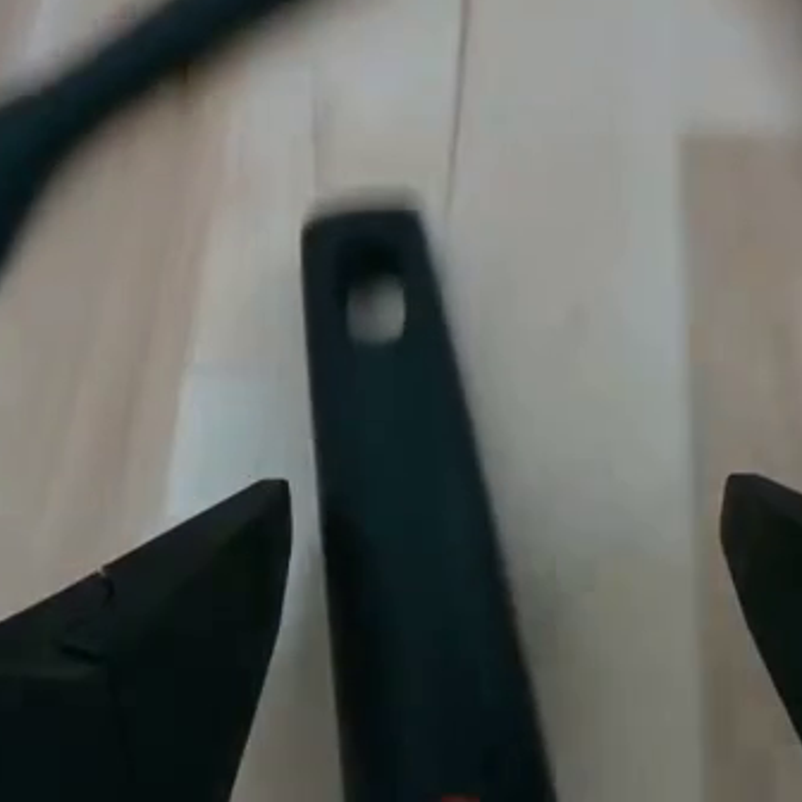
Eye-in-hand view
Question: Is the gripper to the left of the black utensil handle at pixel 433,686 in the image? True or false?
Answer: false

